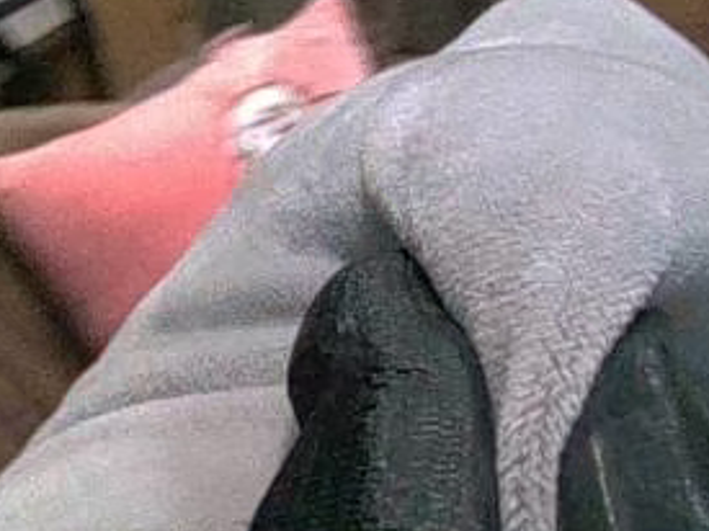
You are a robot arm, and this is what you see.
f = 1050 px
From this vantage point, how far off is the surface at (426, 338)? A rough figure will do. Approximately 7 centimetres
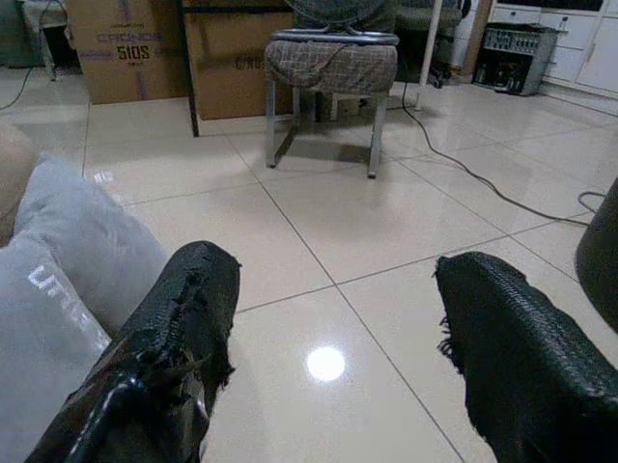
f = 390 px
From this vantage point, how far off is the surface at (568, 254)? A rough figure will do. Approximately 103 centimetres
